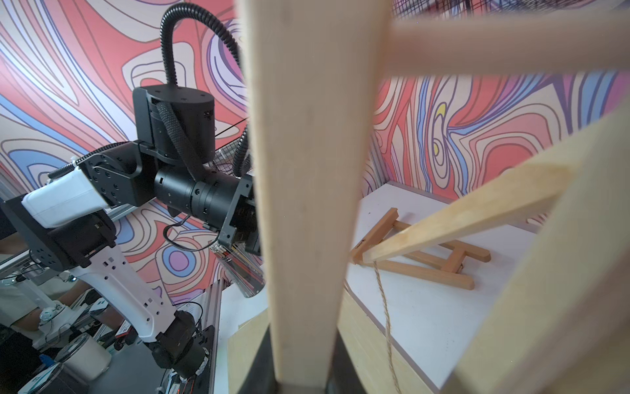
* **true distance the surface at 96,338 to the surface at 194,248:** 507 millimetres.
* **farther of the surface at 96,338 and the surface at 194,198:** The surface at 96,338.
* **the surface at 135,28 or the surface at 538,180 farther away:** The surface at 135,28.
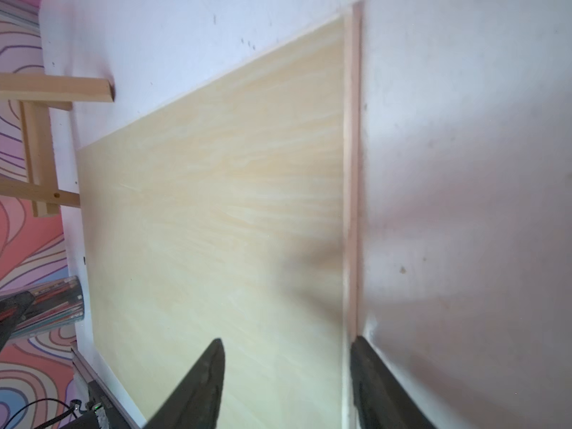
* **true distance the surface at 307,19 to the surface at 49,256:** 764 millimetres.
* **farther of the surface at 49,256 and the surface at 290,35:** The surface at 49,256.
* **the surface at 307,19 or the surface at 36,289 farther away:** The surface at 36,289.
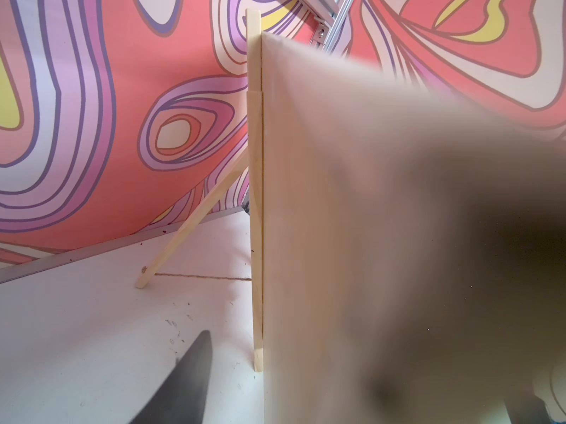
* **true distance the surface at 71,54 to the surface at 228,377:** 412 millimetres.
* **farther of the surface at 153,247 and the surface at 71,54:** The surface at 153,247.
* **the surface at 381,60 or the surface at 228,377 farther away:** The surface at 381,60.
